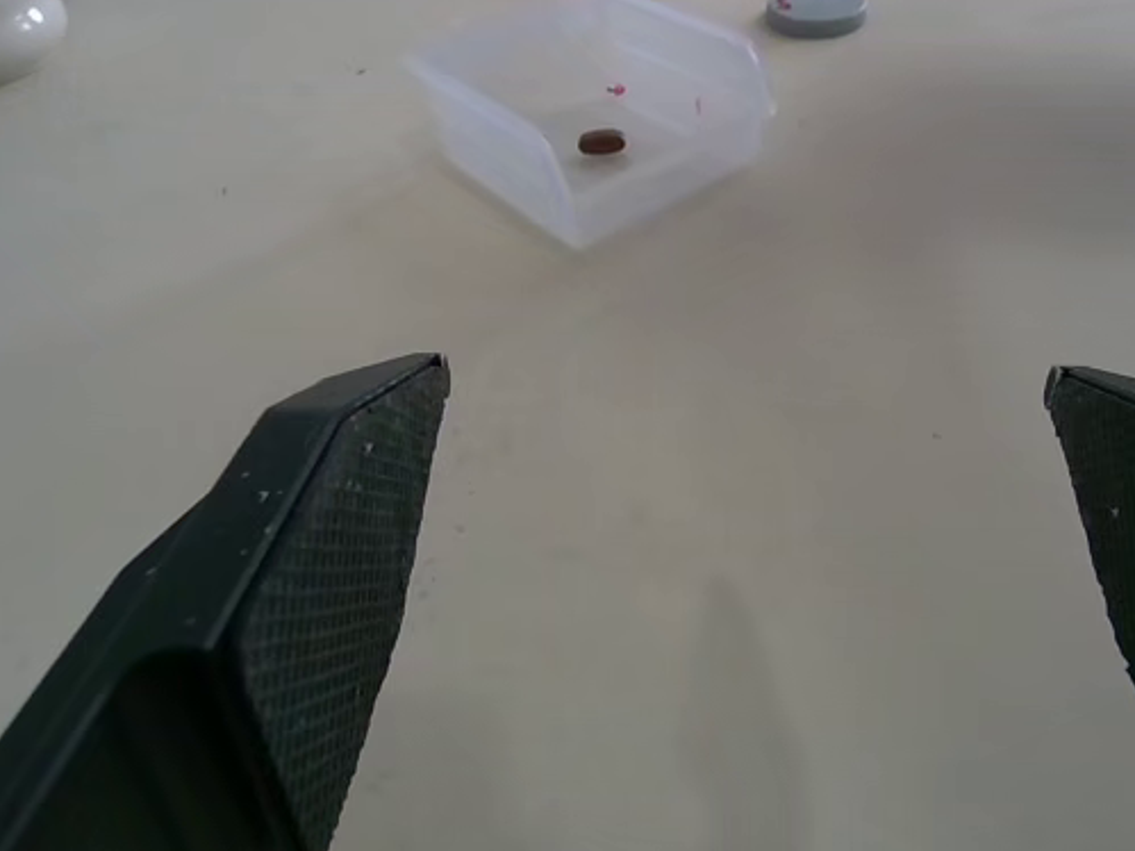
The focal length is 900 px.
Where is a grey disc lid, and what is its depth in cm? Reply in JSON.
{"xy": [817, 12], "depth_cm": 46.6}
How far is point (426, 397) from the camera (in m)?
0.098
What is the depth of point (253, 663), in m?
0.059
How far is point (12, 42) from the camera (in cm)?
45.4
